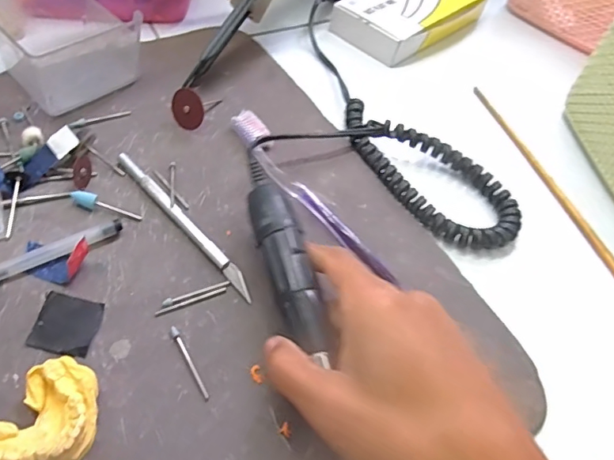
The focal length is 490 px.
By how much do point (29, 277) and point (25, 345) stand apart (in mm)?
41

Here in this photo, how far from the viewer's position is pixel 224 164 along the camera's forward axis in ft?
1.17

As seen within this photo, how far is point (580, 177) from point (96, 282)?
35.7 centimetres

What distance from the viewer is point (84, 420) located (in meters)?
0.22

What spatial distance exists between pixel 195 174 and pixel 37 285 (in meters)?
0.13

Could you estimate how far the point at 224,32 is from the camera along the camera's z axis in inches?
14.69

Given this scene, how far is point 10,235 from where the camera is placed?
28.3 centimetres

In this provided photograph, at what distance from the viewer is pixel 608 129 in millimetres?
407

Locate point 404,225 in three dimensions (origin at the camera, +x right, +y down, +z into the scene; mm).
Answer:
(62, -6, 356)

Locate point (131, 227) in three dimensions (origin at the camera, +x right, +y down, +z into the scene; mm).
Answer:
(-115, -2, 307)

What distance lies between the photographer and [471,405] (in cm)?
21.3

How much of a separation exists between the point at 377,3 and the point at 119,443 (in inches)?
16.72

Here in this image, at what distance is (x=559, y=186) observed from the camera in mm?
402

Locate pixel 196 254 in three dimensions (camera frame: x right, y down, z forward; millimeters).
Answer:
(-71, 14, 305)

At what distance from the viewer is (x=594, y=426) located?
31.1 cm

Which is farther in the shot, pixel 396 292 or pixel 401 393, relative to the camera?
pixel 396 292

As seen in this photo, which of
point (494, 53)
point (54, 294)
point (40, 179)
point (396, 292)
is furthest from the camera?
point (494, 53)

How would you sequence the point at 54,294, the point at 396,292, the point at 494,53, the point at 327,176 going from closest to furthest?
the point at 396,292 < the point at 54,294 < the point at 327,176 < the point at 494,53

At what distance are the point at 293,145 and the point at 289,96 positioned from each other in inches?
2.37

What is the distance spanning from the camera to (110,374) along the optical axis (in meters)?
0.25

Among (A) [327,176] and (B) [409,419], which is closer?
(B) [409,419]

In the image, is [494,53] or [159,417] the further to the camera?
[494,53]

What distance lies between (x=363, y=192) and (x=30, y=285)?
23.0 centimetres
